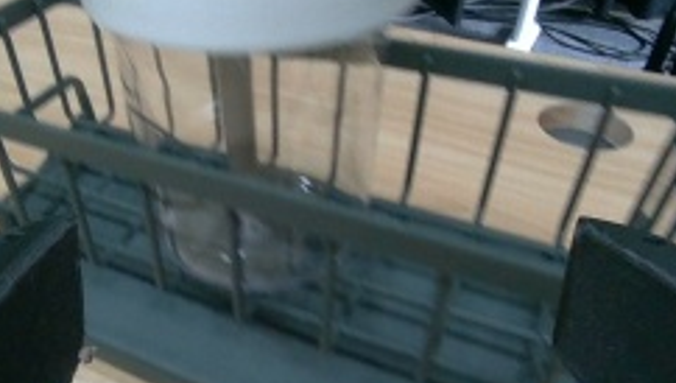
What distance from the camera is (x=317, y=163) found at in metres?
0.152

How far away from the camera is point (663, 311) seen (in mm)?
79

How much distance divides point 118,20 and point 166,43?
13 millimetres

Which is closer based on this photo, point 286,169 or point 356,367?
point 286,169

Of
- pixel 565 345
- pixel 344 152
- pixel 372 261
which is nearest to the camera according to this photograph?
pixel 565 345

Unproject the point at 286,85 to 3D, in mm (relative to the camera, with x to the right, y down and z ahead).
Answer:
(-12, -24, 136)

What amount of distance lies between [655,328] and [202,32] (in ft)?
0.302

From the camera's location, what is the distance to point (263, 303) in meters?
0.203

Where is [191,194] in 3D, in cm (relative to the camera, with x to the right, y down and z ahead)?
(-3.7, 0.1, 14.8)

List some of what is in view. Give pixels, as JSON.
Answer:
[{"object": "wire basket", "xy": [565, 99]}]

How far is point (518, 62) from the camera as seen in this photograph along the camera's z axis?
192 millimetres

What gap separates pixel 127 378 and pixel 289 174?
114 mm

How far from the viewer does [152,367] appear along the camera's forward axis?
0.202 m

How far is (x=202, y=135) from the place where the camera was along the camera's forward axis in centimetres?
14.2

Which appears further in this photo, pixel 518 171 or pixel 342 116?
pixel 518 171

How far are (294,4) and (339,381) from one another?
0.405 ft

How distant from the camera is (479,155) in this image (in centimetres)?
33.6

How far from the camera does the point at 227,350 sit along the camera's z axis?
0.202 m
